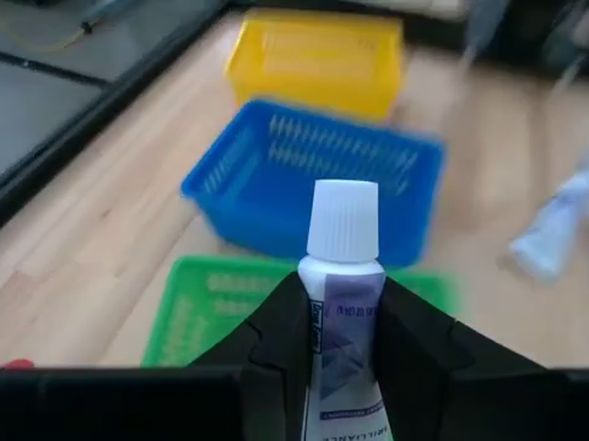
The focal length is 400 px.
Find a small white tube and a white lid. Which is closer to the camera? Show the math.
Small white tube: at (540, 246), depth ~ 28.8 cm
White lid: at (344, 214), depth ~ 9.7 cm
Comparison: 9.7 < 28.8
Closer to the camera: white lid
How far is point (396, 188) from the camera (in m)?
0.31
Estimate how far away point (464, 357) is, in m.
0.06
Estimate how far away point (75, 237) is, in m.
0.30
